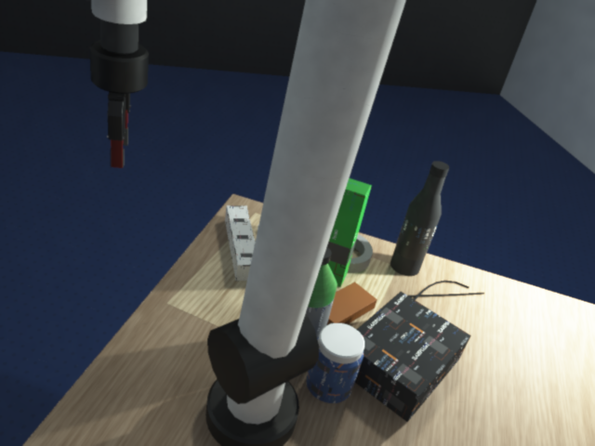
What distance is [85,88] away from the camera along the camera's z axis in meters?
3.381

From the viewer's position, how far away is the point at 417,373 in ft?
2.504

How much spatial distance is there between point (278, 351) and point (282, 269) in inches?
5.11

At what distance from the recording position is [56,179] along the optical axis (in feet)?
8.268

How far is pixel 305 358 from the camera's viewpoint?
640mm

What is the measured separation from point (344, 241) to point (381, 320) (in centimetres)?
15.6

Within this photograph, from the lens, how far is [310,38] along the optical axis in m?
0.396

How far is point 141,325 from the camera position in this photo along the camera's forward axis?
83.3cm

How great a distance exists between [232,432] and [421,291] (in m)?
0.476

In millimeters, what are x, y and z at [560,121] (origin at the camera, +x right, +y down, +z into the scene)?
(1902, -737, 3876)

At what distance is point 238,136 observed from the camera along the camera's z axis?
125.28 inches

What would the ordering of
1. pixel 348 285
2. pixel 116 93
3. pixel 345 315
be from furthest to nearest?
pixel 348 285, pixel 345 315, pixel 116 93

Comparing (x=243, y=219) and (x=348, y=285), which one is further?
(x=243, y=219)

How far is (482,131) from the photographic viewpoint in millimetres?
3847

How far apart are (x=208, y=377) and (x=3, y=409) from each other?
1.100 m

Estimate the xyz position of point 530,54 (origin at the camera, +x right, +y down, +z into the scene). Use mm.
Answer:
(1831, -1327, 4208)

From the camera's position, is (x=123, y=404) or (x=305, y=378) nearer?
(x=123, y=404)
